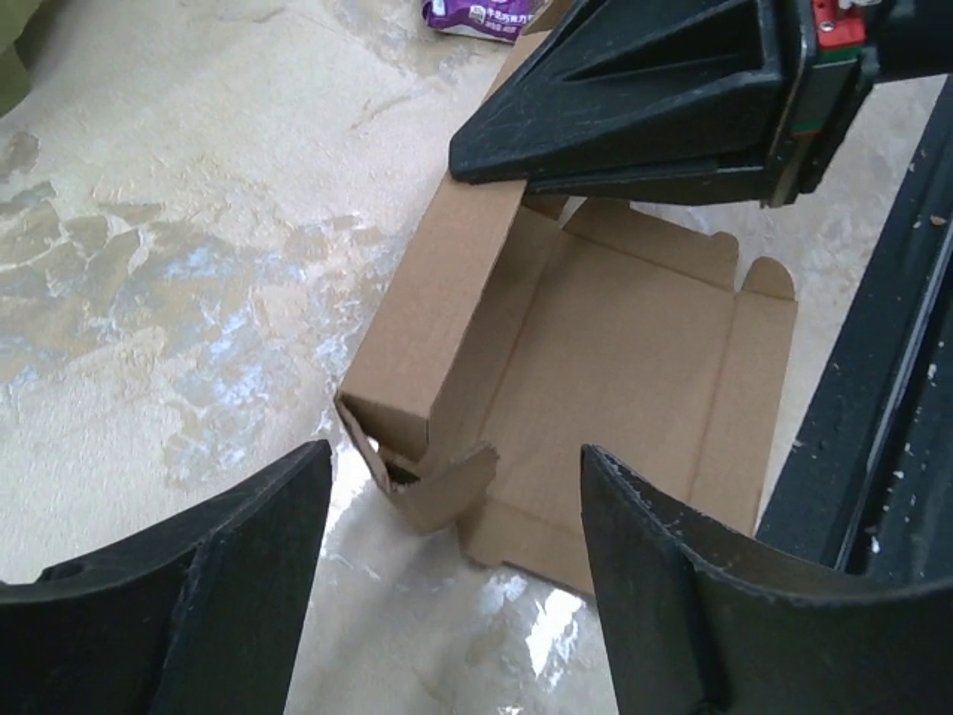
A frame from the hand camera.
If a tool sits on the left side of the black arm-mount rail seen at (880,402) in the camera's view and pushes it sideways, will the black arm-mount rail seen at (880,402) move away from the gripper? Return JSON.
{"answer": "yes"}
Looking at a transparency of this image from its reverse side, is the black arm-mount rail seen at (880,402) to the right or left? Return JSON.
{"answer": "left"}
